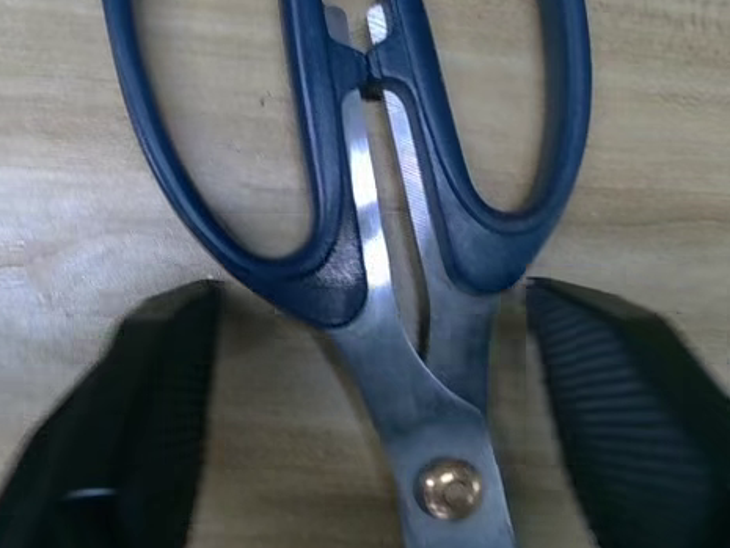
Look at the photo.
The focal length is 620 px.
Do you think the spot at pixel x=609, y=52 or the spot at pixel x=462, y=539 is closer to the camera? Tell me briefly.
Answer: The spot at pixel x=462, y=539, it seems.
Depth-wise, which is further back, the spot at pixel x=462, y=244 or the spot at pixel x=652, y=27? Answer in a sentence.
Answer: It would be the spot at pixel x=652, y=27.
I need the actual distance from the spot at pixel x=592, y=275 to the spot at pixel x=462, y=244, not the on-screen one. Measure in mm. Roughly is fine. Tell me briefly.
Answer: Close to 33 millimeters.
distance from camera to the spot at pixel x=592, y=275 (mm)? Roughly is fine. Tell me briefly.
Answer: 119 millimeters from the camera.
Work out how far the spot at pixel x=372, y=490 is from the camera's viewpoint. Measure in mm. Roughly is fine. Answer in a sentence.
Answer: It's roughly 109 millimeters from the lens.
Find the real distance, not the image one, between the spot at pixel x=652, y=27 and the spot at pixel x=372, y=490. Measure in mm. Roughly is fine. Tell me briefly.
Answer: Just about 105 millimeters.
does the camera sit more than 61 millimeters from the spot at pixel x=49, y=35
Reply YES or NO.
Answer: YES
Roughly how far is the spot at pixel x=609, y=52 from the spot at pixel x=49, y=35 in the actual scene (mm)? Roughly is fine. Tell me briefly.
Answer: Around 107 millimeters, point to point.
